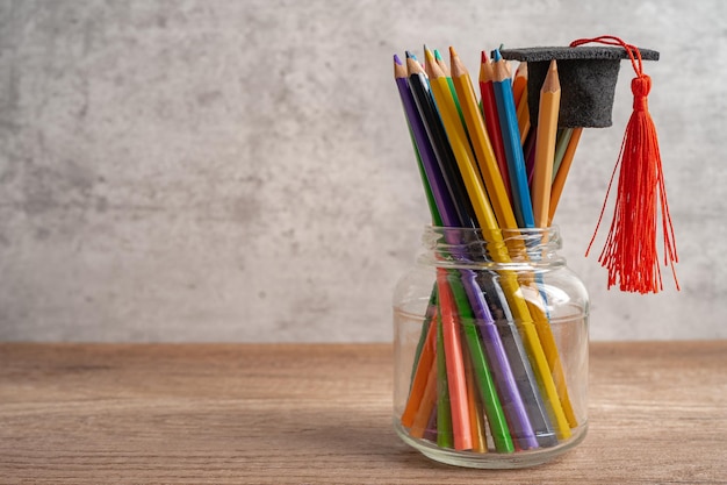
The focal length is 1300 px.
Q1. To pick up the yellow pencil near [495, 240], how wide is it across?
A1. 0.7 cm

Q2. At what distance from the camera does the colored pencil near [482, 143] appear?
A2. 53.5 cm

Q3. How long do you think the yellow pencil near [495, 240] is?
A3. 17.1 cm

